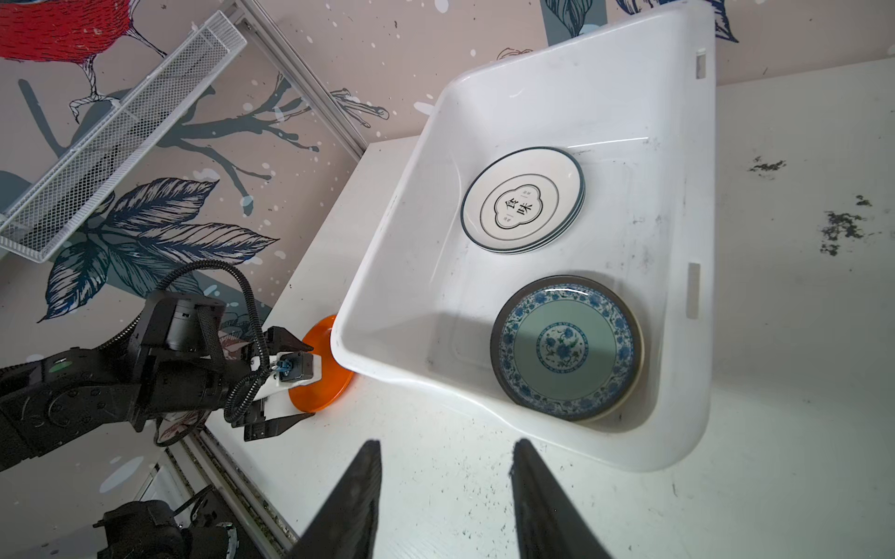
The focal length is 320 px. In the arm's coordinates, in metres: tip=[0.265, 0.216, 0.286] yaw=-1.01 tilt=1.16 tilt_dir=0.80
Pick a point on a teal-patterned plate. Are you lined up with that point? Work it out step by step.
Teal-patterned plate: pixel (567, 338)
Where the gripper would land if it went straight down: (584, 497)
Offset right in the picture ≈ 0.019 m (measured in the arm's xy plane; from this camera angle, the point appears left of the landing spot)
Offset up in the picture ≈ 0.136 m
Picture right, in the arm's axes = (cos(yaw), sin(yaw)) = (cos(-1.01), sin(-1.01)) = (0.532, -0.847)
Picture up, in the arm's axes = (-sin(yaw), cos(yaw)) = (0.847, 0.532)
Move = offset right * picture right + offset up * picture up = 0.019 * (0.532, -0.847) + 0.136 * (0.847, 0.532) = (0.125, 0.056) m
Goal = tip + move = (0.265, 0.216) + (0.125, 0.056) = (0.390, 0.272) m
Distance to move = sqrt(0.125^2 + 0.056^2) = 0.137 m
Lined up (within 0.02 m)? 0.137 >= 0.02, so no
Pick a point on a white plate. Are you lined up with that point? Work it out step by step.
White plate: pixel (523, 196)
Where the gripper would land if it went straight down: (584, 497)
Offset right in the picture ≈ 0.007 m (measured in the arm's xy plane; from this camera angle, the point appears left of the landing spot)
Offset up in the picture ≈ 0.351 m
Picture right, in the arm's axes = (cos(yaw), sin(yaw)) = (cos(-1.01), sin(-1.01)) = (0.532, -0.847)
Picture up, in the arm's axes = (-sin(yaw), cos(yaw)) = (0.847, 0.532)
Move = offset right * picture right + offset up * picture up = 0.007 * (0.532, -0.847) + 0.351 * (0.847, 0.532) = (0.301, 0.181) m
Goal = tip + move = (0.265, 0.216) + (0.301, 0.181) = (0.566, 0.397) m
Distance to move = sqrt(0.301^2 + 0.181^2) = 0.351 m
Lined up (within 0.02 m)? 0.351 >= 0.02, so no
